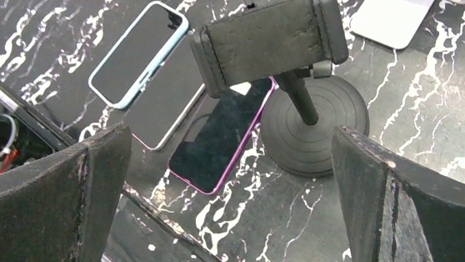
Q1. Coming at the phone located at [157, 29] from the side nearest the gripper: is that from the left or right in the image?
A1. right

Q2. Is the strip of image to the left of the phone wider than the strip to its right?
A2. no

